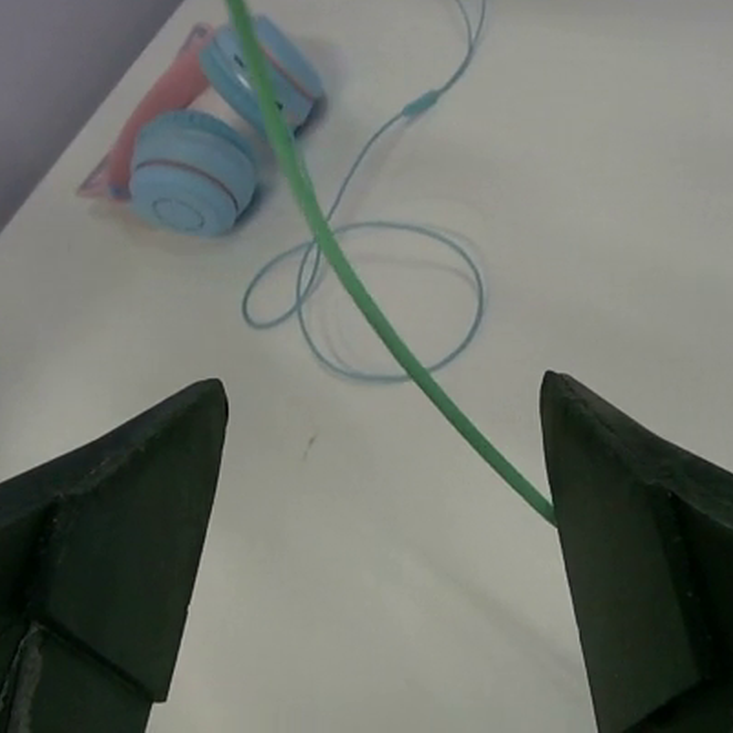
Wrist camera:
Query: If you want to line up with the headphones at pixel (194, 167), is it a left or a right move?
Result: left
